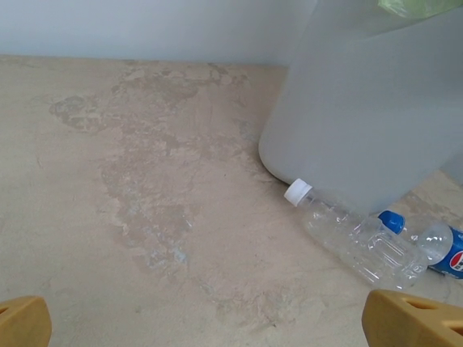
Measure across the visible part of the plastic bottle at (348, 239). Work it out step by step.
True size ≈ 5.7 cm
Edge pixels: (337, 255), (366, 217)
Size in the image = √((366 - 337)² + (255 - 217)²) = 48 px
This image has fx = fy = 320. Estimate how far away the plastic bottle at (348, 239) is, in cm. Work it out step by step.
Depth = focal length × true size / size in the image = 320 × 5.7 / 48 = 38.0 cm
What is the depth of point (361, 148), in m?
0.346
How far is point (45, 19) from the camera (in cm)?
48.7
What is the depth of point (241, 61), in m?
0.680
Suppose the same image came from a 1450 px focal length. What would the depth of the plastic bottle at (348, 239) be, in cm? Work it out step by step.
Depth = focal length × true size / size in the image = 1450 × 5.7 / 48 = 172.2 cm
